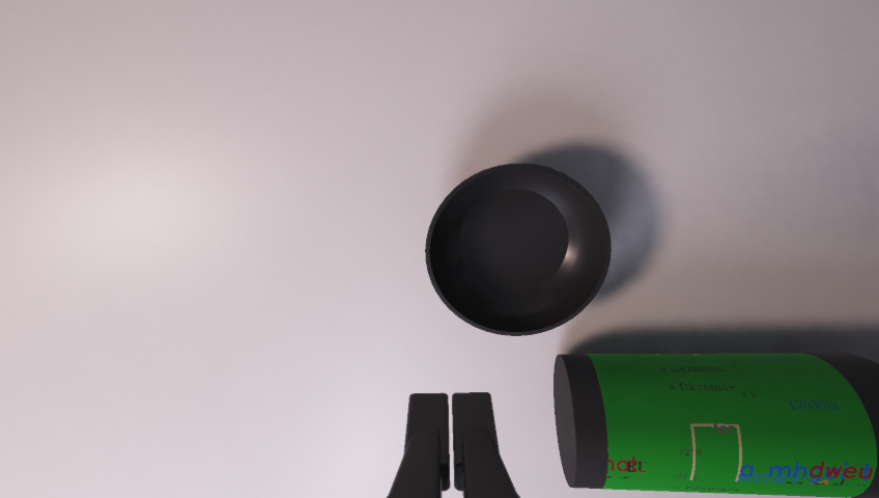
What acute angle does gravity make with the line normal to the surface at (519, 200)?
0°
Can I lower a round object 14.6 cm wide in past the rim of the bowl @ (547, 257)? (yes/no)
no
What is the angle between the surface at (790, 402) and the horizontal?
55°
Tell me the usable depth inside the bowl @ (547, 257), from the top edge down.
2.3 cm
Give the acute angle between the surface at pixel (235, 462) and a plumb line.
90°
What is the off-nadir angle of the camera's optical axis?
20°
